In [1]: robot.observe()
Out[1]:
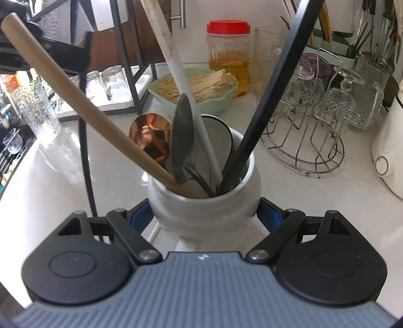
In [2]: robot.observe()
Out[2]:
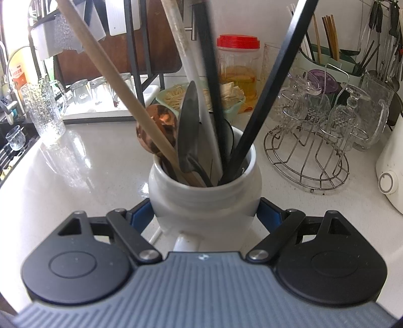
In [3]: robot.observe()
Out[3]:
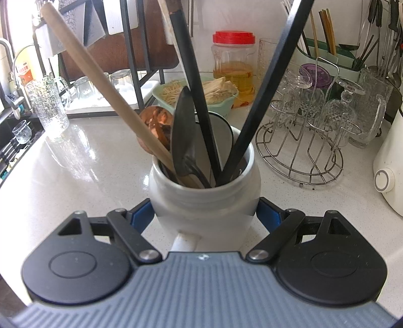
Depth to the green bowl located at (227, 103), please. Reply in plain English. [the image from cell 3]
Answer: Depth: 31.6 centimeters.
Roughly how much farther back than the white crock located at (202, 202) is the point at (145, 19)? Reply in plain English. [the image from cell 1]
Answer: The point at (145, 19) sits 21.6 centimeters further back.
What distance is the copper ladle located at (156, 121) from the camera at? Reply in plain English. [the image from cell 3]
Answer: It's 9.8 centimeters away.
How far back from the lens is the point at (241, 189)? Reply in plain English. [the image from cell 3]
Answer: 9.7 centimeters.
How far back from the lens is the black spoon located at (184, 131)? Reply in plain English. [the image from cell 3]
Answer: Its depth is about 8.6 centimeters.
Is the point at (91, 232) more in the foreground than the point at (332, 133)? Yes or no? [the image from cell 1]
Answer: Yes.
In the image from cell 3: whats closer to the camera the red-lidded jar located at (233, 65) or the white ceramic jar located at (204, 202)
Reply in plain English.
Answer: Should be the white ceramic jar.
